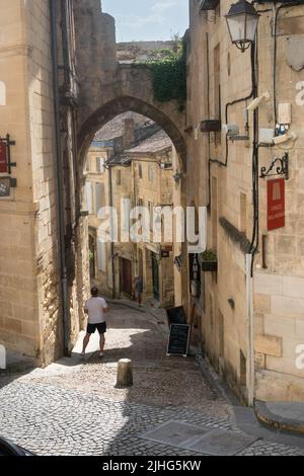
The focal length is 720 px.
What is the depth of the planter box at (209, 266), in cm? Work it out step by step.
Edges: (201, 266), (217, 266)
Physical span ≈ 30.2 cm
Apparent span = 217 − 201 = 16 px
Distance = focal length × physical span ÷ apparent span = 720 × 30.2 ÷ 16 = 1359.0 cm
